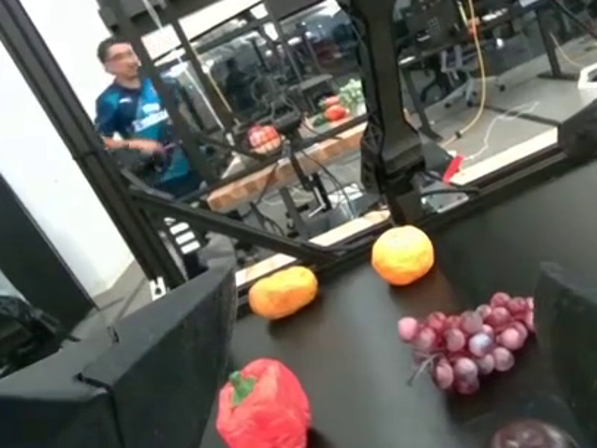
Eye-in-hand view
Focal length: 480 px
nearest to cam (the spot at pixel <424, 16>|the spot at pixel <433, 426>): the spot at pixel <433, 426>
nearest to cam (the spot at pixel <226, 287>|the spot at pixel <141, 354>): the spot at pixel <141, 354>
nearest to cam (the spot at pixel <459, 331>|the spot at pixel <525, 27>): the spot at pixel <459, 331>
